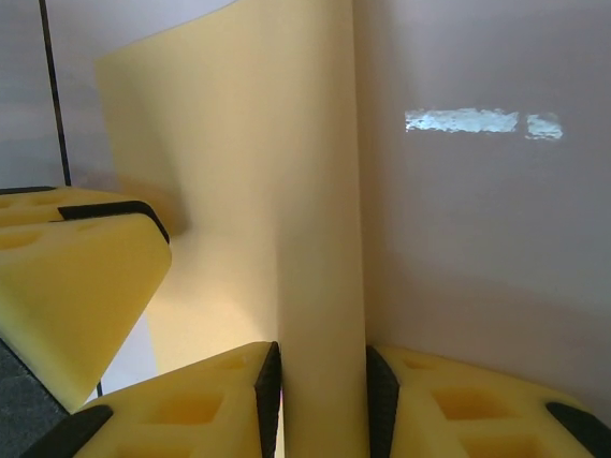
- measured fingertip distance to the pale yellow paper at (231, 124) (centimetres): 5.5
